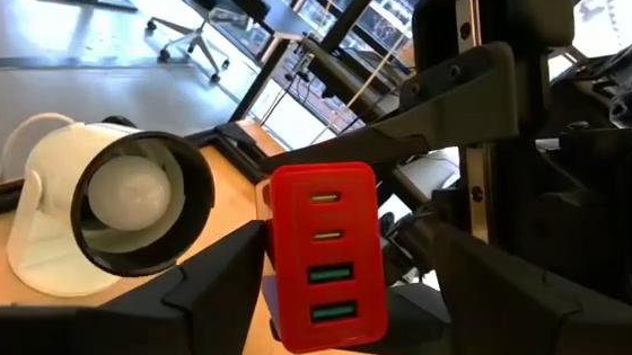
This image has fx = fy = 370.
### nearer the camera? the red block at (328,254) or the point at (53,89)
red block at (328,254)

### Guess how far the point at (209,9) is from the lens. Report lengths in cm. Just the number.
252.1

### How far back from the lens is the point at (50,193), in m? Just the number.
0.258

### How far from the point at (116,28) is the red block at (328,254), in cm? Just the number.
308.5

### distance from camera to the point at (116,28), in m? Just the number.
2.590

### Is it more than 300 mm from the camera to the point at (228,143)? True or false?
True

